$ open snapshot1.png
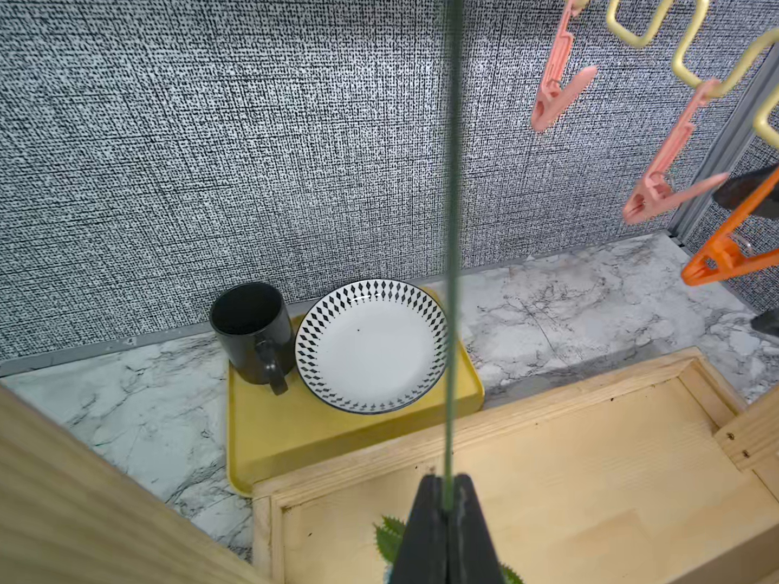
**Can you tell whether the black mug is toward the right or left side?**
left

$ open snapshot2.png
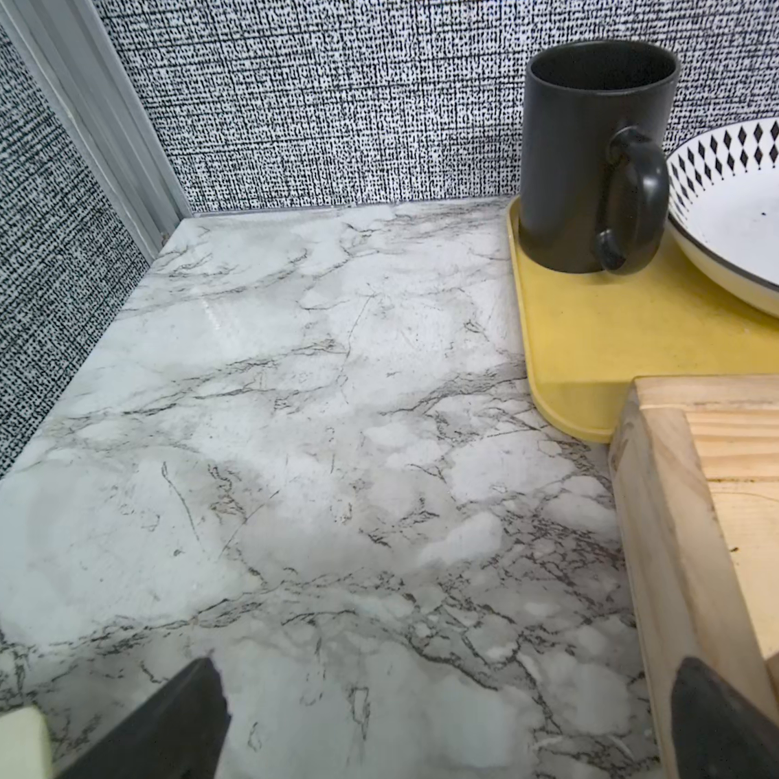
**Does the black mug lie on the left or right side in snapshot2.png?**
right

